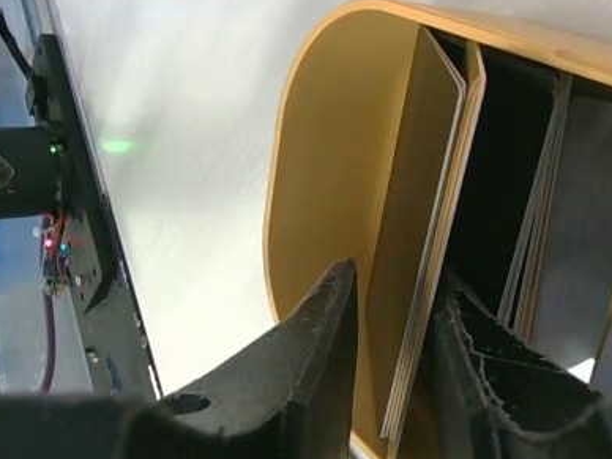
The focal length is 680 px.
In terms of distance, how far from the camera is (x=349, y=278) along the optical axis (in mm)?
130

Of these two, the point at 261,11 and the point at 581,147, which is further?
the point at 261,11

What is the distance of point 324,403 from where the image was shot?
8.4 cm

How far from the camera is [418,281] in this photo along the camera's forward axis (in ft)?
0.46

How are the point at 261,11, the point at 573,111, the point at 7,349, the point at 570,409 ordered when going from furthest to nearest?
the point at 7,349
the point at 261,11
the point at 573,111
the point at 570,409

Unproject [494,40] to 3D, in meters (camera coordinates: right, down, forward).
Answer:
(0.034, -0.034, 0.117)

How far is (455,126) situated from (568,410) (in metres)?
0.07

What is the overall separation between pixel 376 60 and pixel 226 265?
16.6 centimetres

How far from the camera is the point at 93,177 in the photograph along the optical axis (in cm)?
47.4

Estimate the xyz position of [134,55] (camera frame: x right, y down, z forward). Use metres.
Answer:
(-0.093, -0.096, 0.387)

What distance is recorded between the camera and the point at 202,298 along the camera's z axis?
34.5 centimetres

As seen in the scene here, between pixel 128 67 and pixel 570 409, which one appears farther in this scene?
pixel 128 67

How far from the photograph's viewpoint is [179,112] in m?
0.34

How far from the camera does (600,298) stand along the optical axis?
0.13m

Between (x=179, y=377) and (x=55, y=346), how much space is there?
9.97 inches

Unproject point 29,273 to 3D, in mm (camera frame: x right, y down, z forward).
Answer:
(-253, 40, 671)

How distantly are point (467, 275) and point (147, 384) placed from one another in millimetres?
317

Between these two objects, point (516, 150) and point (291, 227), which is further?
point (291, 227)

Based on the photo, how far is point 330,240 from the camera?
198mm

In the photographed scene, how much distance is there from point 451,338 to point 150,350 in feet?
1.14

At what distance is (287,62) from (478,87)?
14.1 cm

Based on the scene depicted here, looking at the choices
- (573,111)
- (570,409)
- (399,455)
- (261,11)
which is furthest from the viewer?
(261,11)

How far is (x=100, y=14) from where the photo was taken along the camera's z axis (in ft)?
1.41
